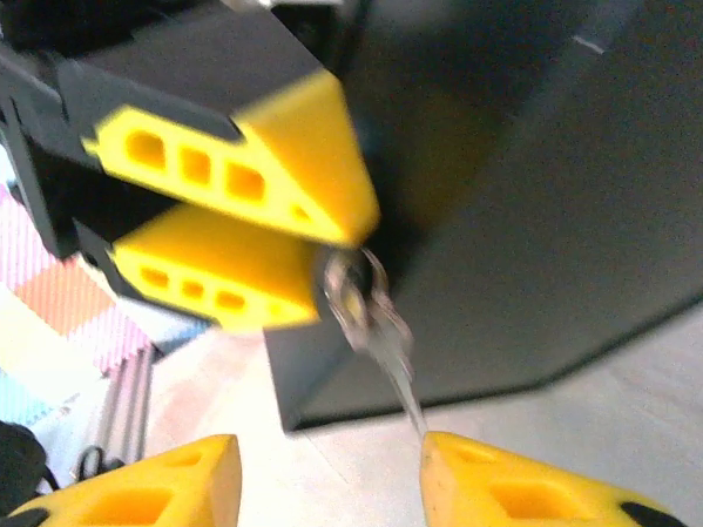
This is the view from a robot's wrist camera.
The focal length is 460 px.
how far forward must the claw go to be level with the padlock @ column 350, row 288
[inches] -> I'd say 1.5 inches.
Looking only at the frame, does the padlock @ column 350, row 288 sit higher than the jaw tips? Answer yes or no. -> Yes.
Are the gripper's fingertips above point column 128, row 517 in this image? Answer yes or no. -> Yes.
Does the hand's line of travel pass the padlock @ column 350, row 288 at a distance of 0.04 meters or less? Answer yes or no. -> yes
